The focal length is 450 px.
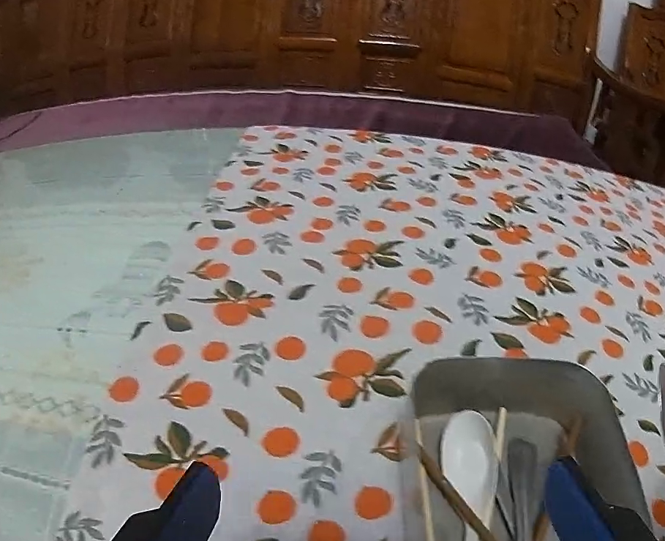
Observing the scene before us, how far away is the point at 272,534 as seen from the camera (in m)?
0.207

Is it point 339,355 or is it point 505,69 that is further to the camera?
point 505,69

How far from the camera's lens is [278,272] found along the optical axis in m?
0.375

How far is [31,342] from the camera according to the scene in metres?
0.313

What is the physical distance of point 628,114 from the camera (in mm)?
861

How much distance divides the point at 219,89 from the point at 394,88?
49.2cm

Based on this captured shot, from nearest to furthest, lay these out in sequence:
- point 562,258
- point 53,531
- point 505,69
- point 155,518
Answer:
point 155,518
point 53,531
point 562,258
point 505,69

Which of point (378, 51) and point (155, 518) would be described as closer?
point (155, 518)

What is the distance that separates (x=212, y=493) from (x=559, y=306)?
0.344 meters

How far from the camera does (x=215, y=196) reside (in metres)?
0.473

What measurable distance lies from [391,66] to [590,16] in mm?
621

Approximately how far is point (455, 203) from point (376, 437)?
304 mm

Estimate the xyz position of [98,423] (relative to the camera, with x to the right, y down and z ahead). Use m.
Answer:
(-0.155, 0.092, 0.252)

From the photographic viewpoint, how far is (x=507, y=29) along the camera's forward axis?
107.0 cm

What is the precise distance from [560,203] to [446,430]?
0.391 meters

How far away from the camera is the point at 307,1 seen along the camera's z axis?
109.6cm

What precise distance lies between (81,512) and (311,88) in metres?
1.178

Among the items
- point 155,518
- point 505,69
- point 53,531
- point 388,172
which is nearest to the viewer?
point 155,518

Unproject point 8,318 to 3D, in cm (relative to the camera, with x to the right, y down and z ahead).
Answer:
(-30.0, 2.9, 33.5)

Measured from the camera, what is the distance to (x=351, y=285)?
36.4cm

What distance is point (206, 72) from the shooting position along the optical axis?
1.188m

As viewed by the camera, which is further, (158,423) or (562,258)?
(562,258)

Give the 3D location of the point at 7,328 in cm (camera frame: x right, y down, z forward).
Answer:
(-29.4, 3.7, 32.5)
